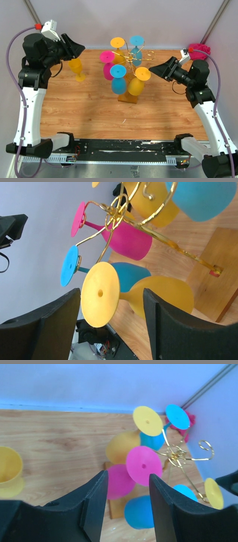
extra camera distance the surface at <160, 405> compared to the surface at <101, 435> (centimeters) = 22
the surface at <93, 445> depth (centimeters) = 66
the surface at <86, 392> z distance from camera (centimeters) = 66
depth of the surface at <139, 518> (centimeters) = 36
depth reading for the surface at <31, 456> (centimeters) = 54
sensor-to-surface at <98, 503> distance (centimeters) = 11
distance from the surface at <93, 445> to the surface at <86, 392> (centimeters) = 21
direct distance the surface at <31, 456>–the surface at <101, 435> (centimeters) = 28
